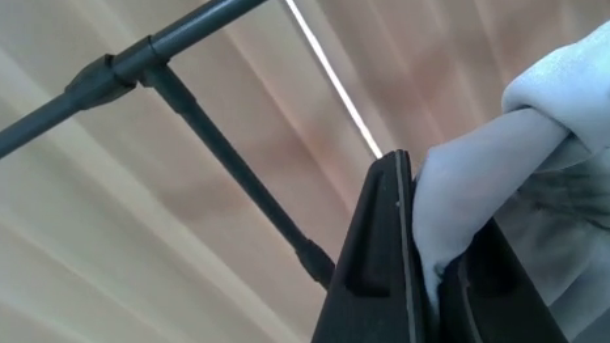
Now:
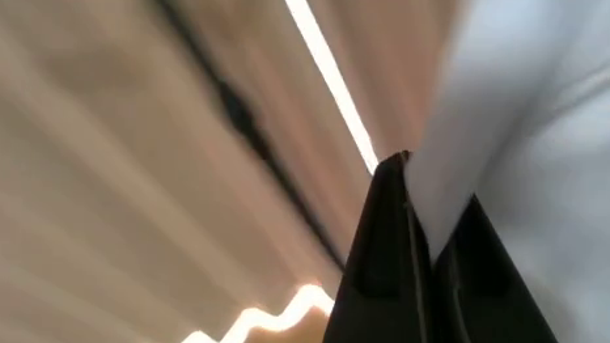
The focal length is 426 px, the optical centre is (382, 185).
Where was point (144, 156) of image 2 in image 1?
[237, 272]
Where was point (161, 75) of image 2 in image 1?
[252, 209]
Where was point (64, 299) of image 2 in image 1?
out of view
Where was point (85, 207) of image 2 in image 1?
[189, 314]
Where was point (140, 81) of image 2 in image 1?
[235, 215]
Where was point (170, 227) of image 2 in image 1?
[258, 329]
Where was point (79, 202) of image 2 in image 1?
[184, 310]
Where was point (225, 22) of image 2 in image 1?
[304, 166]
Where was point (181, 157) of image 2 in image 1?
[267, 272]
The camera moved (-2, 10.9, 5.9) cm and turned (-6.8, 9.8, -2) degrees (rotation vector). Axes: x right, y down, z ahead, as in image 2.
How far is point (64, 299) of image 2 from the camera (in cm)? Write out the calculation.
Match in image 1: out of view, so can't triangulate
Depth by eye ≈ 88.8 cm
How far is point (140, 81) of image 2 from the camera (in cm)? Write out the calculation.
Match in image 1: (235, 215)
Lens distortion: small
With the camera's turn undone = (235, 215) rotated by (6.8, -9.8, 2) degrees = (147, 158)
Shift in y = 158 - 81 = 77 px
Pixels from centre = 158 - 185 = -27 px
Depth = (focal length * move down - pixels from centre * move ahead) / shift = (426 * 10.9 - (-27) * 5.9) / 77 = (4643.4 - (-159.3)) / 77 = 4802.7 / 77 = 62.4 cm
